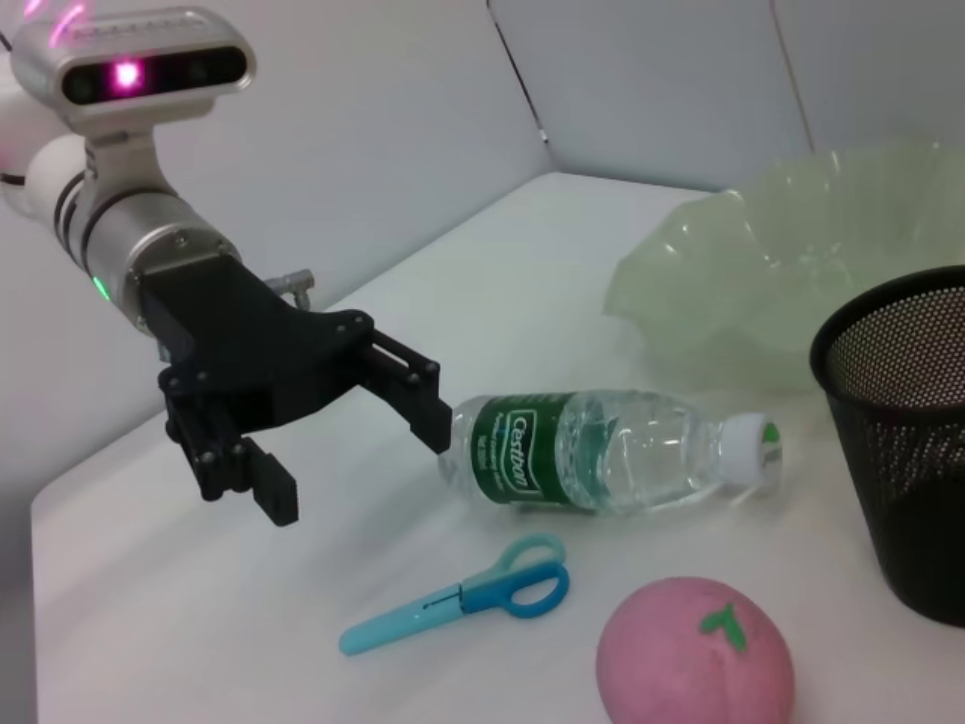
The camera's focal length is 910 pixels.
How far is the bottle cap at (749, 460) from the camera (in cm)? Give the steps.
True size ≈ 3.5 cm
Endpoints: (748, 488), (753, 413)
Size in the image = √((753 - 748)² + (488 - 413)²) = 75 px
Depth = focal length · true size / size in the image = 910 · 3.5 / 75 = 42.5 cm
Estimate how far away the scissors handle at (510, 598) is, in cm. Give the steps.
True size ≈ 5.2 cm
Endpoints: (467, 613), (569, 579)
Size in the image = √((569 - 467)² + (613 - 579)²) = 108 px
Depth = focal length · true size / size in the image = 910 · 5.2 / 108 = 43.8 cm
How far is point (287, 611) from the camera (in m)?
0.512
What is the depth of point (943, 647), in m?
0.329
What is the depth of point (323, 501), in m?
0.596
